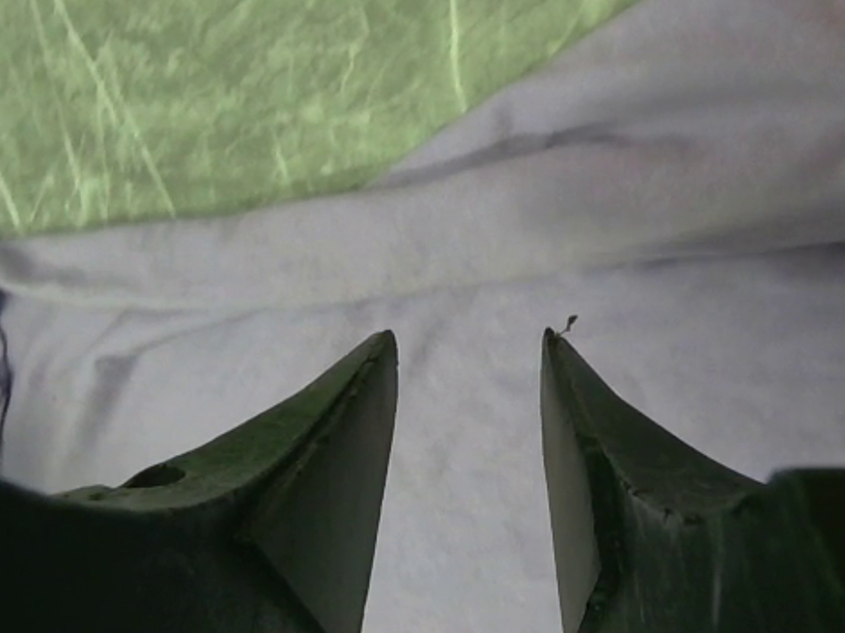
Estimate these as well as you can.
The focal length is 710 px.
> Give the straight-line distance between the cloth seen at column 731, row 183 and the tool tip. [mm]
About 76 mm from the cloth seen at column 731, row 183.
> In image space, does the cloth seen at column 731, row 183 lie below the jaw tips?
No.
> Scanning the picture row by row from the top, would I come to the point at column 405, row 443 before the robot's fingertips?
No.
